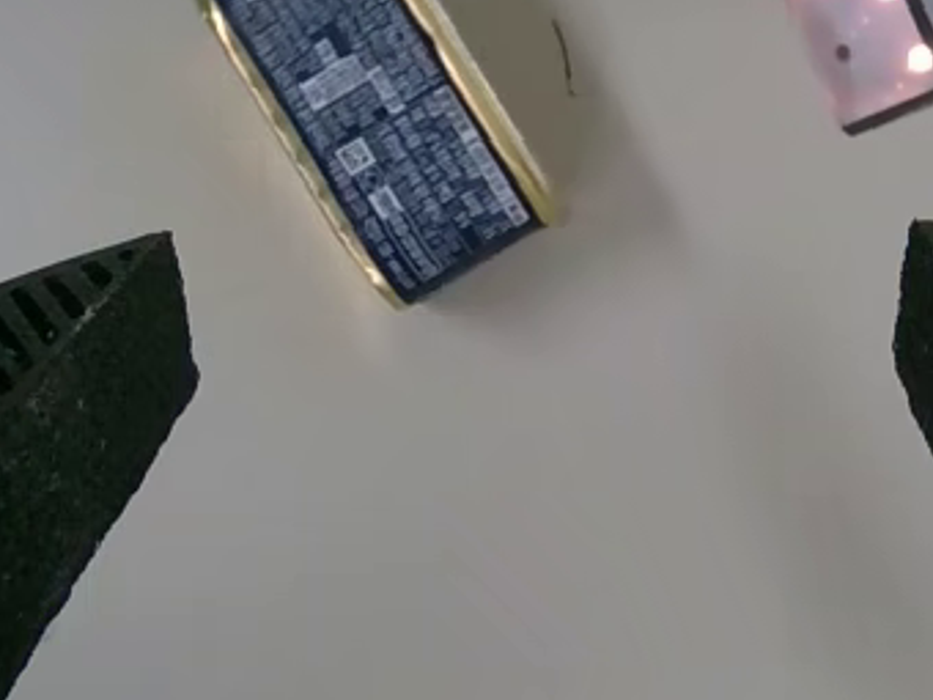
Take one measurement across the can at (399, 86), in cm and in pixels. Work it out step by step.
True size ≈ 4.9 cm
Opposite edges: (288, 153), (465, 47)
Apparent size = √((465 − 288)² + (153 − 47)²) = 206 px
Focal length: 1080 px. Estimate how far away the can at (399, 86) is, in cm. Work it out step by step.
Distance = focal length × true size / apparent size = 1080 × 4.9 / 206 = 25.7 cm
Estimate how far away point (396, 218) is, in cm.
25.9
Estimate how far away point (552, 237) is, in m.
0.315
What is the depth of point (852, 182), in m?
0.326
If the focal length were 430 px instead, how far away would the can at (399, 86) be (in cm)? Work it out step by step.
Distance = focal length × true size / apparent size = 430 × 4.9 / 206 = 10.2 cm
